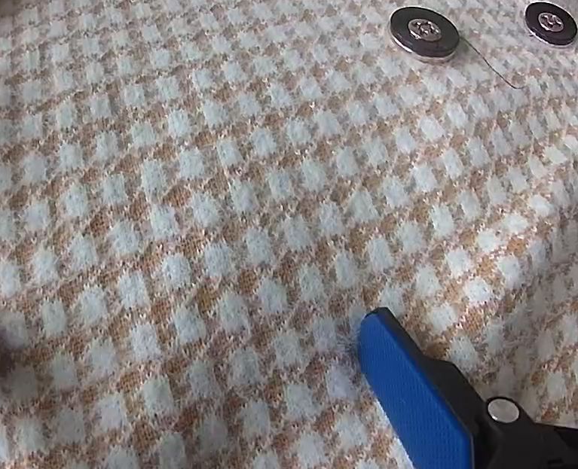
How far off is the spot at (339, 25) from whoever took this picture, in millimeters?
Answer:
160 millimeters
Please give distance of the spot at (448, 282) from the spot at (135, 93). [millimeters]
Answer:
106 millimeters
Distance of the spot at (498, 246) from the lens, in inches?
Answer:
4.9 inches
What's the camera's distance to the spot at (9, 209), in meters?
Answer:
0.105 meters
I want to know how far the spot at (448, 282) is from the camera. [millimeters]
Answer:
120 millimeters
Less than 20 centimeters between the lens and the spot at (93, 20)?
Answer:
yes
